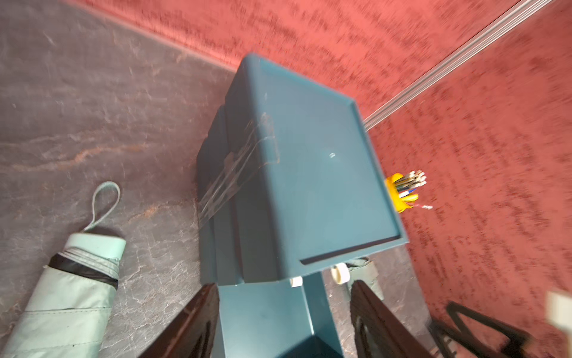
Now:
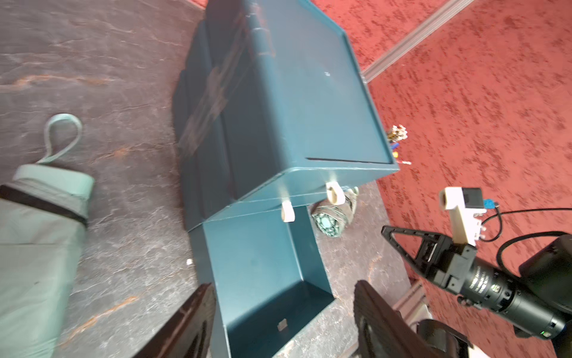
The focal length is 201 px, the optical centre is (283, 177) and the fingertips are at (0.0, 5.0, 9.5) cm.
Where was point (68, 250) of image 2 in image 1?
[101, 312]
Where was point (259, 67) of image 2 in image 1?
[265, 176]
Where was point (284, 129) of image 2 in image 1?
[284, 236]
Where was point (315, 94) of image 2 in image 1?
[319, 182]
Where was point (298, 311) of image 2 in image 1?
out of view
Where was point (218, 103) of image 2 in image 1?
[232, 185]
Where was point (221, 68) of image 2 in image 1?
[235, 157]
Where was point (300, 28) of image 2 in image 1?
[307, 117]
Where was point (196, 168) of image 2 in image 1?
[212, 233]
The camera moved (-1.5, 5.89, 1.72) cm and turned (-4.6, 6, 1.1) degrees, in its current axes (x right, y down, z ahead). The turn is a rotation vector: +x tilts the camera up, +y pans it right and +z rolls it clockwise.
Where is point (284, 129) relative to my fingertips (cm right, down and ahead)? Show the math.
Same point in image 1: (284, 236)
Lens distortion: small
With the camera's turn undone = (284, 236) rotated by (4.6, -6, -1.1) degrees = (264, 219)
Parallax in y = 219 - 129 = 90 px
Pixels from centre = 219 - 177 = 42 px
Depth = (focal length * move down - pixels from centre * move ahead) / parallax = (201 * 5.89 - 42 * 1.72) / 90 = (1183.89 - 72.24) / 90 = 1111.65 / 90 = 12.4 cm
Right of the camera ≈ 0.0 cm
Down from the camera ≈ -2.8 cm
Offset = (right, down, depth) - fingertips = (0.0, -2.8, 12.4) - (0.0, 5.0, 9.5) = (0.0, -7.8, 2.9) cm
Between the fingers? no
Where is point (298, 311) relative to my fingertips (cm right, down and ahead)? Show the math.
Same point in image 1: out of view, so can't triangulate
Depth ≈ 31.0 cm
Right of the camera ≈ 2.3 cm
Down from the camera ≈ 19.4 cm
Offset = (right, down, depth) - fingertips = (2.3, 19.4, 31.0) - (0.0, 5.0, 9.5) = (2.3, 14.4, 21.5) cm
Between the fingers? no
